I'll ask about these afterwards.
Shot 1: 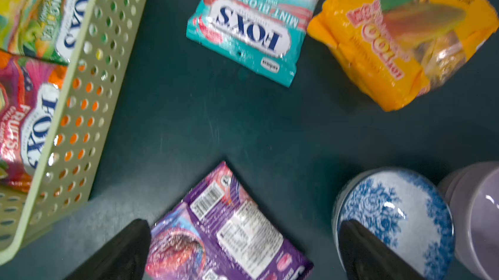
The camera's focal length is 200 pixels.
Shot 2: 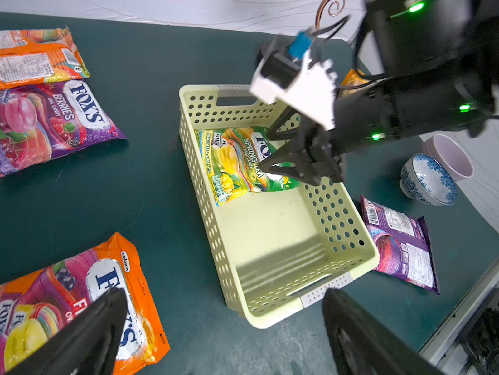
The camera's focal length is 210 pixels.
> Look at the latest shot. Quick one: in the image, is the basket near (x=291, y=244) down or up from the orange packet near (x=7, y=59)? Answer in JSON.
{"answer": "down"}
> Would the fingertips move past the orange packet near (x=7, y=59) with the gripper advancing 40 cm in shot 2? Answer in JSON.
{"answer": true}
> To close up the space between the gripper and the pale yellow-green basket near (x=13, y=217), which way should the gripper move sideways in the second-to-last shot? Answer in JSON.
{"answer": "left"}
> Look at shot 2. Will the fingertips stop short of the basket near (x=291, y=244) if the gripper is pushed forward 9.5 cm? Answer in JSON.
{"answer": true}
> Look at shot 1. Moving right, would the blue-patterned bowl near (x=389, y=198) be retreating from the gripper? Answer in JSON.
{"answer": true}
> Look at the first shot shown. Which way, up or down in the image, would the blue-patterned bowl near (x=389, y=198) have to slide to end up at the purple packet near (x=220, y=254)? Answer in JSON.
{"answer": "down"}
